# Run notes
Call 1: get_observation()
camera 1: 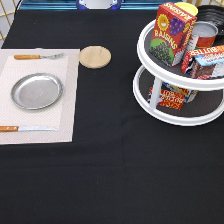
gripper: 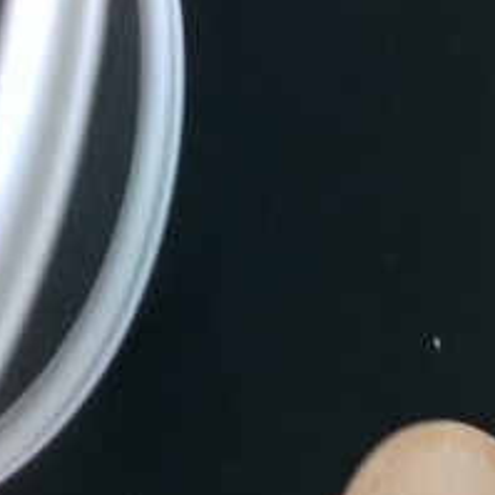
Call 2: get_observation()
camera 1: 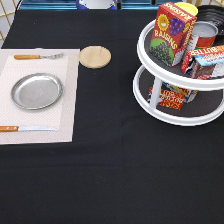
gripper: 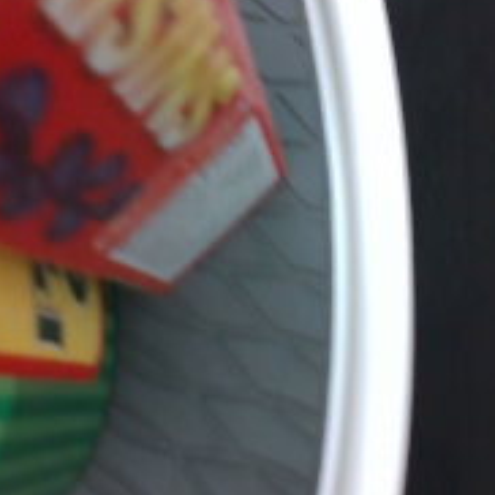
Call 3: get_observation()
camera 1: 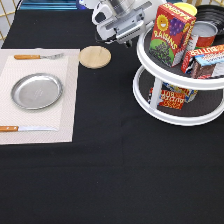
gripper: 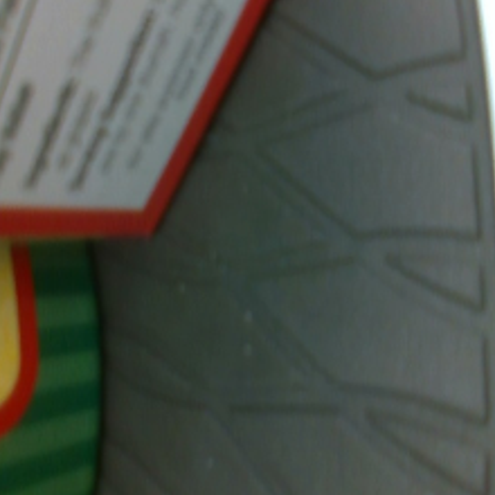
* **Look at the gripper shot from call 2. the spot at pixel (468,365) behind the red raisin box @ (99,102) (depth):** 9.3 inches
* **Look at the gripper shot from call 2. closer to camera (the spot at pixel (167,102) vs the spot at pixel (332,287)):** the spot at pixel (167,102)
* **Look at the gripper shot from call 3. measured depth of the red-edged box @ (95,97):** 2.1 inches
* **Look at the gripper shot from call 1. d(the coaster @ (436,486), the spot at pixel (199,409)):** 4.8 inches
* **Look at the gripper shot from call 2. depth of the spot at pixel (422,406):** 12.4 inches
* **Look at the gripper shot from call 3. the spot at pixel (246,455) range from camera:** 2.5 inches
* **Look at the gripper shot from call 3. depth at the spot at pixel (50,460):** 2.8 inches
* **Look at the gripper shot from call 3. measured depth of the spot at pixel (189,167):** 2.7 inches
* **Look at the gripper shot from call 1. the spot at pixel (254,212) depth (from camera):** 12.5 inches
